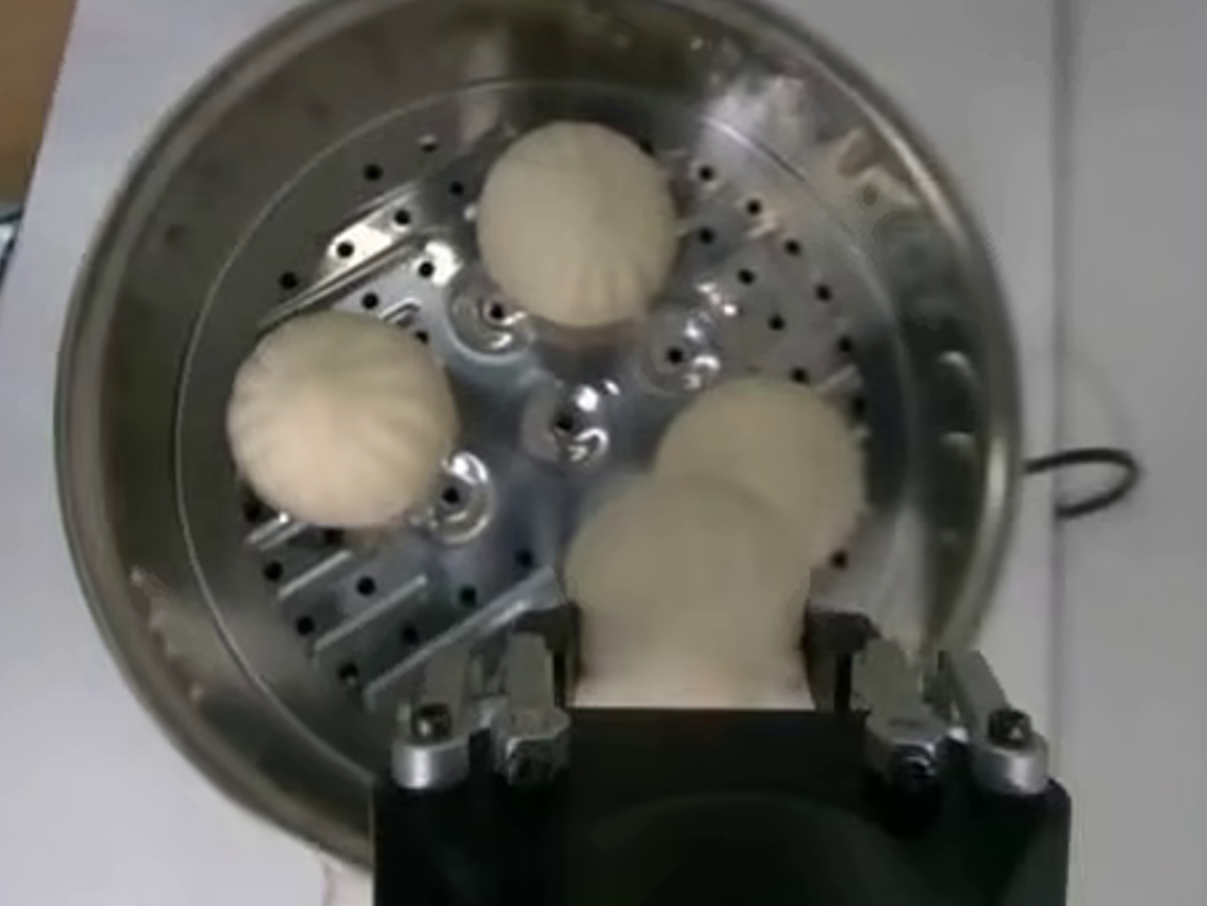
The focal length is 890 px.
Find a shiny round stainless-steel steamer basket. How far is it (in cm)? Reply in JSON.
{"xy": [294, 206], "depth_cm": 33.8}
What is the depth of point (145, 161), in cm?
26.4
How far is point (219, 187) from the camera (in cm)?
29.9
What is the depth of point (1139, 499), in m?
0.533
